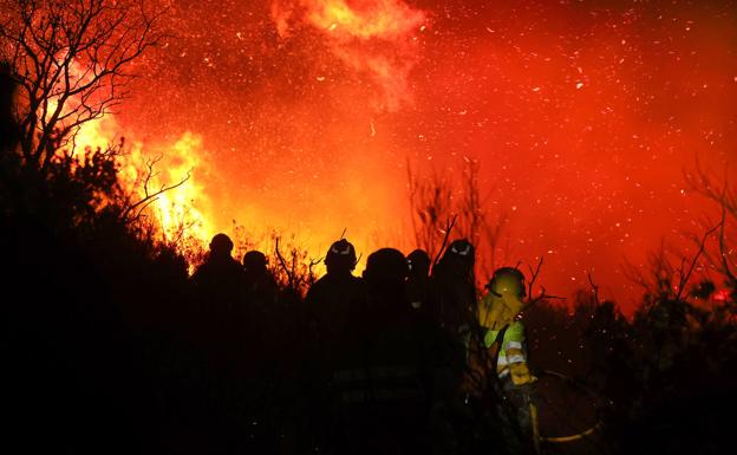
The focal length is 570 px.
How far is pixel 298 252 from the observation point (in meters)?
20.1

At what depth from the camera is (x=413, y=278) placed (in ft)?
22.8

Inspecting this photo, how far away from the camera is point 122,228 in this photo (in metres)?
10.9

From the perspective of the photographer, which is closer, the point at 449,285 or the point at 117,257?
the point at 449,285

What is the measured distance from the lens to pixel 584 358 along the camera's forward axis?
12227 millimetres

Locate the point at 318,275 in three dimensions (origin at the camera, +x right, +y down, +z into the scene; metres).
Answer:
(-1.98, 1.91, 22.48)

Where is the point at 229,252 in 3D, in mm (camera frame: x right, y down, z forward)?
(-1949, 348, 8000)

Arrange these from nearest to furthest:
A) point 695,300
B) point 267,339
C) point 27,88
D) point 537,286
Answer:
point 695,300 → point 267,339 → point 27,88 → point 537,286

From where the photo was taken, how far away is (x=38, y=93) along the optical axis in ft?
45.7

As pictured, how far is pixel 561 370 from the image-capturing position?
36.9ft

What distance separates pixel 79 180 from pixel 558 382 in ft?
29.8

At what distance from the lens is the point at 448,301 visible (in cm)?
610

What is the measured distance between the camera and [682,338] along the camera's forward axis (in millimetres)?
3535

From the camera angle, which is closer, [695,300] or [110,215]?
[695,300]

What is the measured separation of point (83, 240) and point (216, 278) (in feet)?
5.94

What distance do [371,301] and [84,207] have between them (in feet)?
21.9

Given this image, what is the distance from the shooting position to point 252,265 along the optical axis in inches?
335

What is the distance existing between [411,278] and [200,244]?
14.7m

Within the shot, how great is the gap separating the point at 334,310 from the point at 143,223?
11263 mm

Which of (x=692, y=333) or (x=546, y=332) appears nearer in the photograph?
(x=692, y=333)

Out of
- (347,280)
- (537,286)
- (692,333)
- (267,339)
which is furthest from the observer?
(537,286)

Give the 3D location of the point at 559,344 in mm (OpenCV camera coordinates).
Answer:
(4634, 2841, 13836)

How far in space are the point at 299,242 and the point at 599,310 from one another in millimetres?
19266
